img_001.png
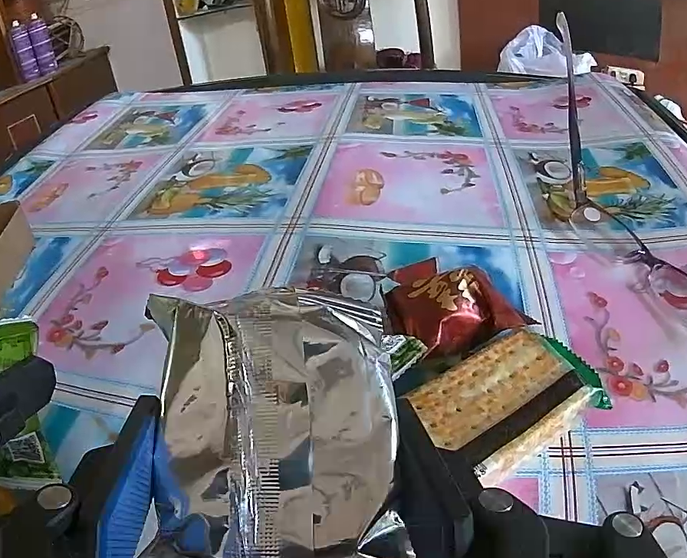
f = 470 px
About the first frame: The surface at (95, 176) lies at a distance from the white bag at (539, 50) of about 137.5 centimetres.
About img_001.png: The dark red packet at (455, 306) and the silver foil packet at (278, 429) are 11.5 centimetres apart.
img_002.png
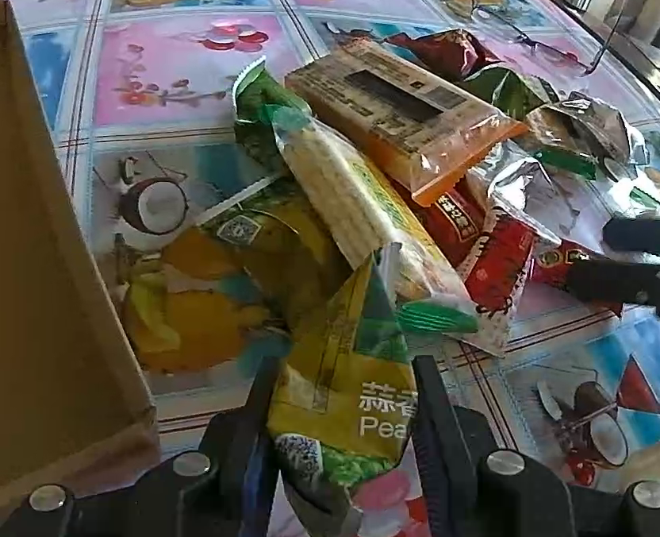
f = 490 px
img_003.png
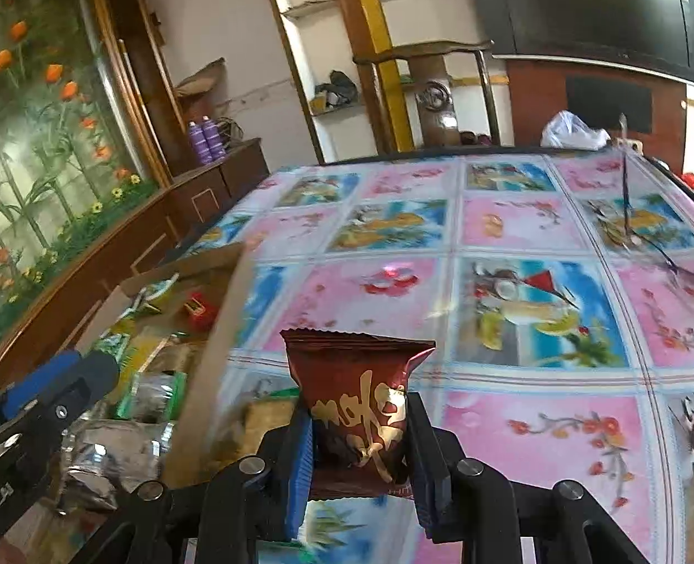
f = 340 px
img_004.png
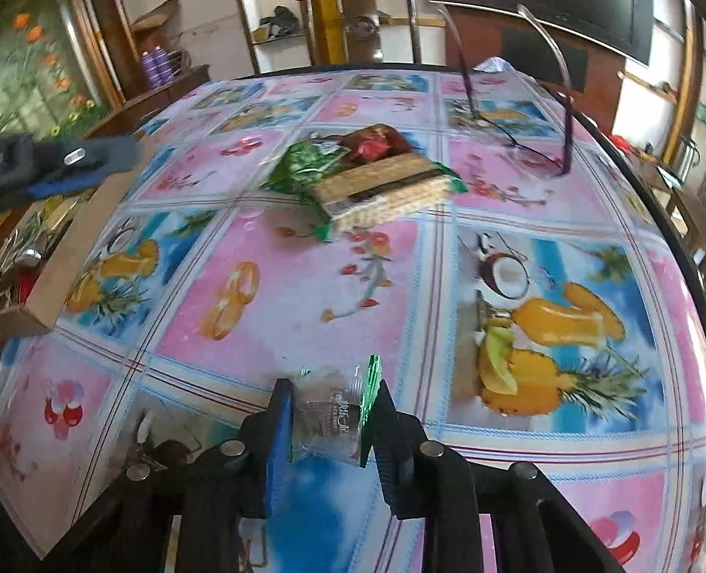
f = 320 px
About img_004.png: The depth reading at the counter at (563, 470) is 9.5 centimetres.
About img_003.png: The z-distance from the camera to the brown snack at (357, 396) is 9.6 centimetres.
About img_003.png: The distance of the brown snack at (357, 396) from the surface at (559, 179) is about 46.9 centimetres.
